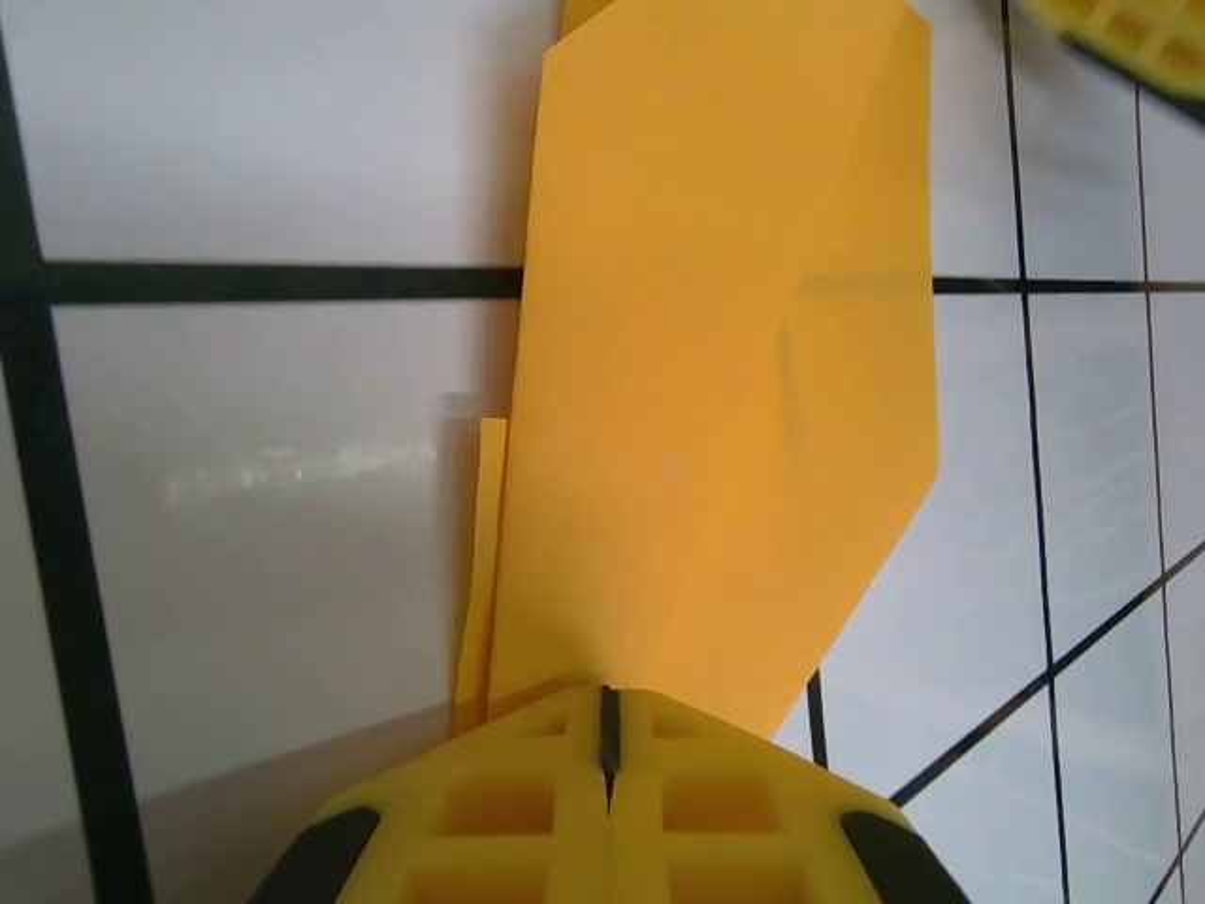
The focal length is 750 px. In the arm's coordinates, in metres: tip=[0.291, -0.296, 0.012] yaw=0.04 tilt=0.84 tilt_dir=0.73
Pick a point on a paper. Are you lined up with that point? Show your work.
Paper: at (737, 377)
Going straight down, the gripper lands at: (586, 718)
Gap right in the picture: about 0.026 m
Gap up in the picture: about 0.046 m
Picture right, in the arm's axes = (cos(yaw), sin(yaw)) = (cos(0.04), sin(0.04)) = (0.999, 0.040)
Picture up, in the arm's axes = (-sin(yaw), cos(yaw)) = (-0.040, 0.999)
Move = gap right * picture right + gap up * picture up = 0.026 * (0.999, 0.040) + 0.046 * (-0.040, 0.999) = (0.024, 0.047) m
Target = tip + move = (0.291, -0.296) + (0.024, 0.047) = (0.315, -0.249) m
Distance to move = sqrt(0.024^2 + 0.047^2) = 0.053 m
Lined up (within 0.02 m)? 0.053 >= 0.02, so no
